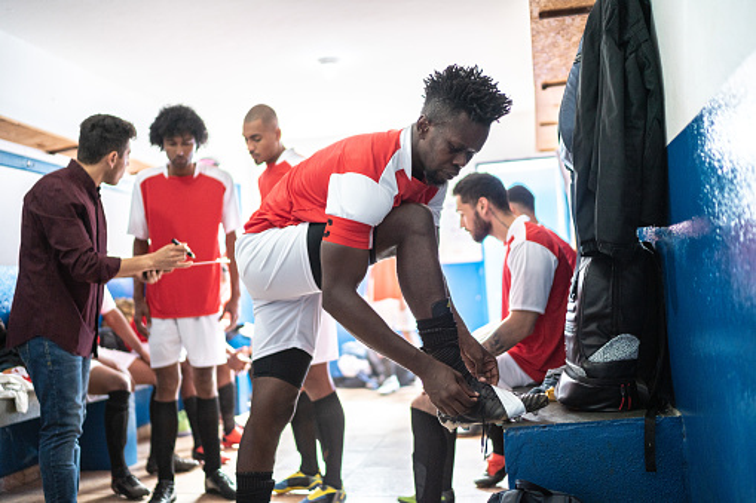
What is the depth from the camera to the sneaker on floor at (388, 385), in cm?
654.1
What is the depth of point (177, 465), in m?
3.625
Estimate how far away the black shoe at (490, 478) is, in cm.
295.5
